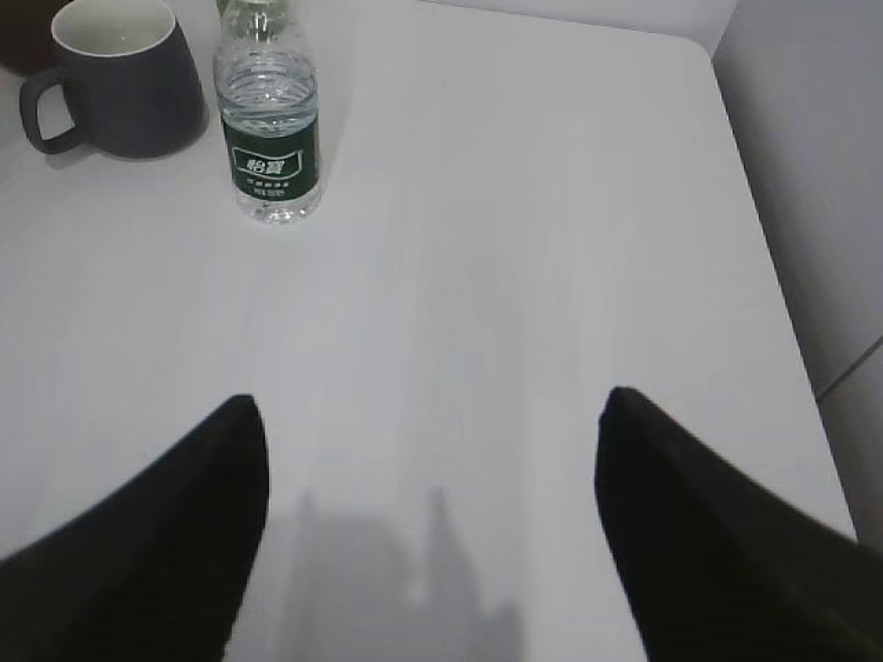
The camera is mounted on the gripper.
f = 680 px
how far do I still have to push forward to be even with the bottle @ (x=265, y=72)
Ignoring sideways offset, the bottle @ (x=265, y=72) is ahead of the fingertips along the approach axis by 27.5cm.
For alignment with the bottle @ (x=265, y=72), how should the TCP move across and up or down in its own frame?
The in-plane displacement from the gripper axis to the bottle @ (x=265, y=72) amounts to 8.4cm to the left and 3.7cm up.
